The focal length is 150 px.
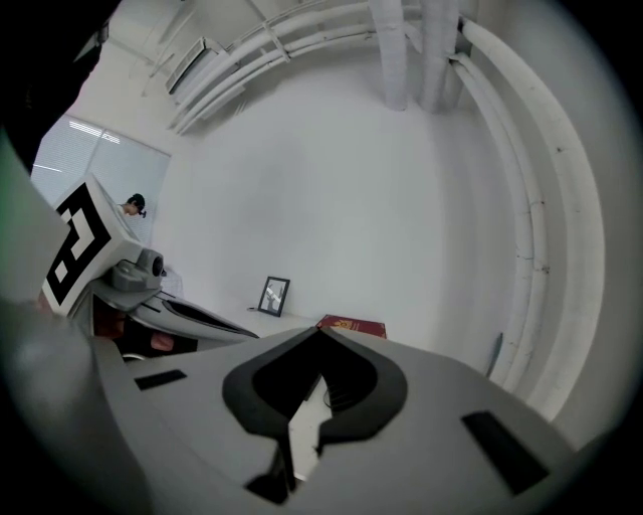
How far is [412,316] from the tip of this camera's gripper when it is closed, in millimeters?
664

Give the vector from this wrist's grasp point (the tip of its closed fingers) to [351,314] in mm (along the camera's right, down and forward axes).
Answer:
(145, 233, 578)

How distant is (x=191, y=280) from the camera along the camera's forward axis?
125.5 cm

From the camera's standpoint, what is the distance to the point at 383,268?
650 mm

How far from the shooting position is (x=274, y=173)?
0.92 meters

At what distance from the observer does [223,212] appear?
109.6 centimetres

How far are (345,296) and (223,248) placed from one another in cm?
97.8

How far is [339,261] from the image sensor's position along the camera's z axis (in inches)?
28.65

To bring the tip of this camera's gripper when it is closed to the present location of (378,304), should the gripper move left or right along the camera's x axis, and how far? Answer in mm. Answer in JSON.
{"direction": "right", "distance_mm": 261}

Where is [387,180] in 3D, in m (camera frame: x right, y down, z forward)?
(0.318, -0.358, 0.664)

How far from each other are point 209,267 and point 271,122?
1.34 m

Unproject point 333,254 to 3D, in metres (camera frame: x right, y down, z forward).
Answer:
(0.054, 0.005, 0.740)

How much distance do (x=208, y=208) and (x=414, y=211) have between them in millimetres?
1620

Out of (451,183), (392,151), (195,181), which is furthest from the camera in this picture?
(195,181)

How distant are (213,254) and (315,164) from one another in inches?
41.96

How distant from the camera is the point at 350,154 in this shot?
740 mm

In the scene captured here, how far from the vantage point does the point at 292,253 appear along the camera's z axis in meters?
0.82

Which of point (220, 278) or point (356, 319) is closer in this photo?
point (356, 319)

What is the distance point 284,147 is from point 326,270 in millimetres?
880

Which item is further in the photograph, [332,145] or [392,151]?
[332,145]

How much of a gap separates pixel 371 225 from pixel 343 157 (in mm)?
425

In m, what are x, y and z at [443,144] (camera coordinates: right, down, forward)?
(0.629, -0.568, 0.554)

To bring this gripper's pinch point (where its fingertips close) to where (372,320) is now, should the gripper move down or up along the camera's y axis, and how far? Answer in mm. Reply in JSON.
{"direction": "down", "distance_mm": 253}

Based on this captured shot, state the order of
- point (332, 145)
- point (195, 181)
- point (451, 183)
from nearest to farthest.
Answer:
point (451, 183)
point (332, 145)
point (195, 181)

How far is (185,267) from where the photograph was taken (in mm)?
1330

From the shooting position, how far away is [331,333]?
0.10 m

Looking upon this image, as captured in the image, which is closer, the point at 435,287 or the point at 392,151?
the point at 435,287
